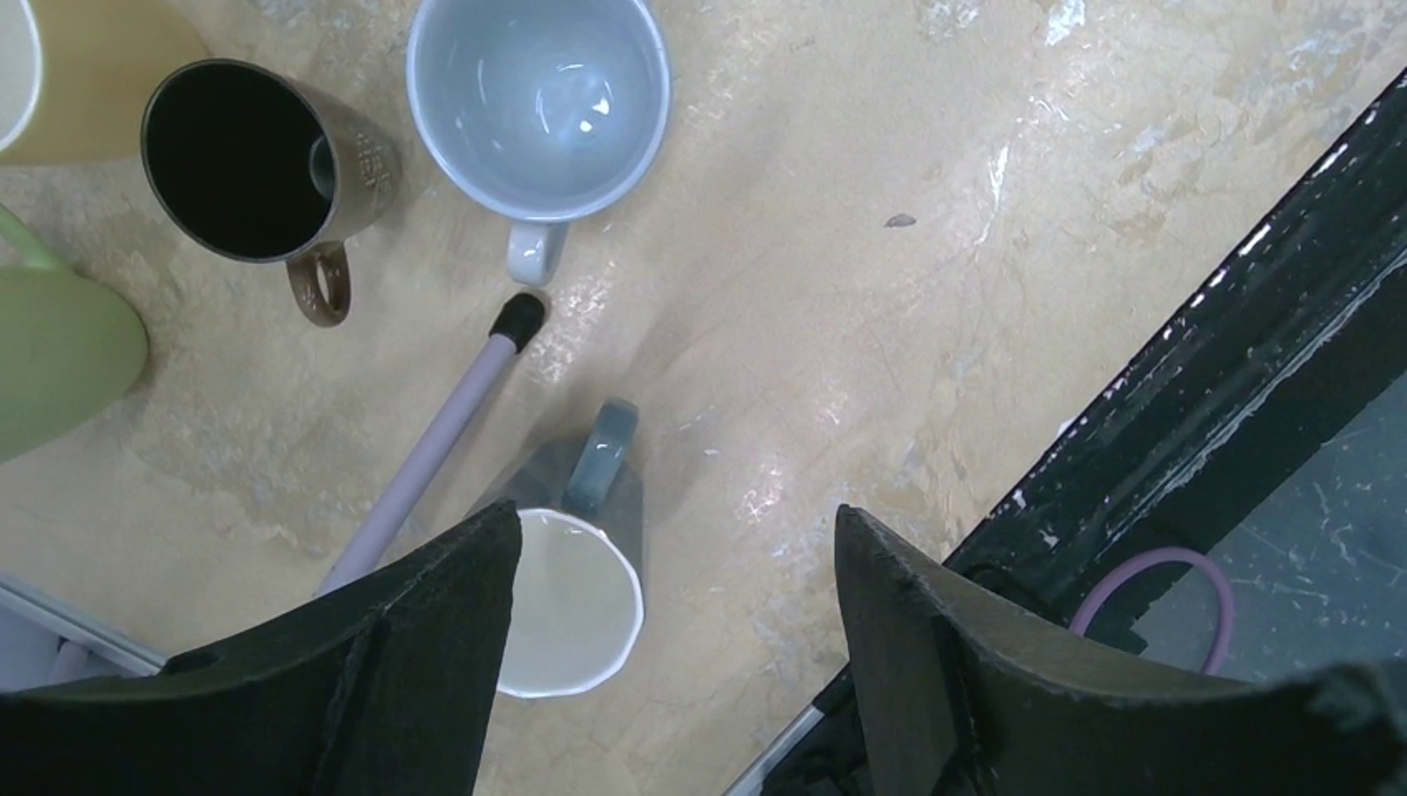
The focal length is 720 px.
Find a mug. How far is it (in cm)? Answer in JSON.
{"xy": [271, 165], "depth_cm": 29.7}
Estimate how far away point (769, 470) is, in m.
0.377
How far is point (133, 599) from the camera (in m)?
0.393
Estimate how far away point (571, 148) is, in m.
0.306
